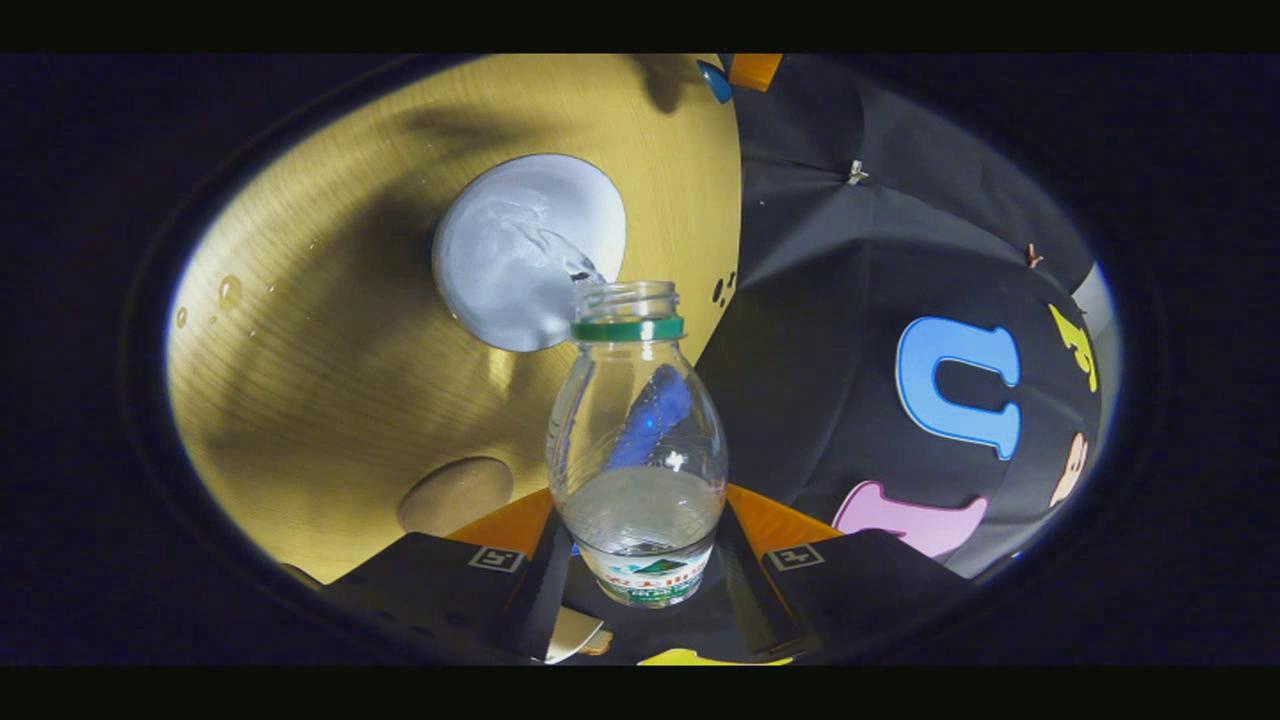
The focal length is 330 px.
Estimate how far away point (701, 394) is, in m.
0.100
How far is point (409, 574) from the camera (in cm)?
5.6
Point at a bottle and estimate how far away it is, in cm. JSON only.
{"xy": [637, 453], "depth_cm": 9.1}
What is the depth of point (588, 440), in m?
0.093
